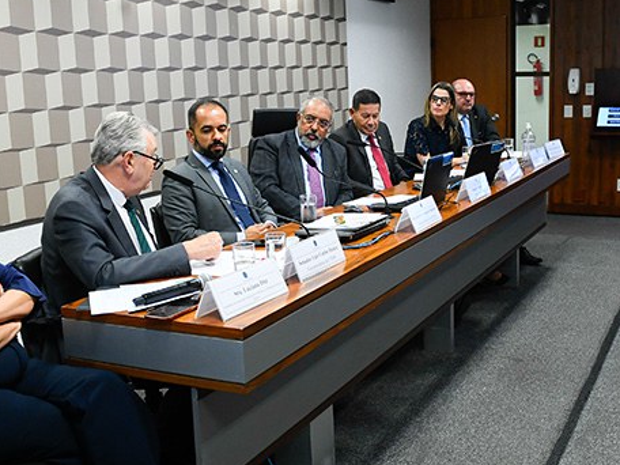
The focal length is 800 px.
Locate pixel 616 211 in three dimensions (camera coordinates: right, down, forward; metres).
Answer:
(2.96, -0.20, 7.51)

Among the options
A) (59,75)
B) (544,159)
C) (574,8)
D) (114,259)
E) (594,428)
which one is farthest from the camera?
(574,8)

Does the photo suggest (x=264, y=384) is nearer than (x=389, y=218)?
Yes

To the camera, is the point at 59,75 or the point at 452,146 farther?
the point at 452,146

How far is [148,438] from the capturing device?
7.12ft

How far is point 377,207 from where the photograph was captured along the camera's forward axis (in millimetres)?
3492

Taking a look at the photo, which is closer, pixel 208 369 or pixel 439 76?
pixel 208 369

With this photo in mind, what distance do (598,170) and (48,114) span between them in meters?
5.38

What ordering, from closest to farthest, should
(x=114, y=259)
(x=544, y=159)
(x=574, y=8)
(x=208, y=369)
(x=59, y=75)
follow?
(x=208, y=369) → (x=114, y=259) → (x=59, y=75) → (x=544, y=159) → (x=574, y=8)

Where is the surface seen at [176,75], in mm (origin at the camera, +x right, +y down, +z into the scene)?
(-760, -901, 4654)

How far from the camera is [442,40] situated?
7.97 metres

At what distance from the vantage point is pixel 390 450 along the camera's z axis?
9.37 feet

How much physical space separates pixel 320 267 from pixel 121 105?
2.29 meters

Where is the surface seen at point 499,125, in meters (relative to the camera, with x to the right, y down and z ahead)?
(1.89, -1.06, 7.83)

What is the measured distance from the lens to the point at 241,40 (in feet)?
17.0

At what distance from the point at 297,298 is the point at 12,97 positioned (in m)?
2.16

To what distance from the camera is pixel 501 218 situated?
414 centimetres

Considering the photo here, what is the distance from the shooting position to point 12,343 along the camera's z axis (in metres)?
2.20

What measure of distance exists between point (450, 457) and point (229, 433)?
0.95 meters

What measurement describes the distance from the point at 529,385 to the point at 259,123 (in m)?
2.44

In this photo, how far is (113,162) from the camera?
8.14ft

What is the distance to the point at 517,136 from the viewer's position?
8.13m

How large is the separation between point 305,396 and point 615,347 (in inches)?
81.0
